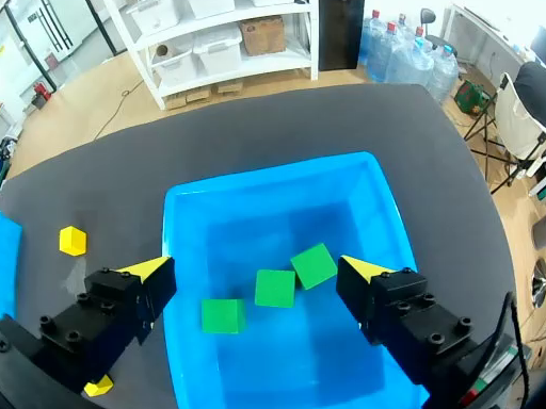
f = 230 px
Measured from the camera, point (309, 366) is 6.4 inches away.
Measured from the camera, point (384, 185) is 5.9 inches away.
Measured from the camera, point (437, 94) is 38.4 inches away.
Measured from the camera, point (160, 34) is 34.5 inches away.
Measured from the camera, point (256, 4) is 33.5 inches away.
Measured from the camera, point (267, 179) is 6.4 inches away.
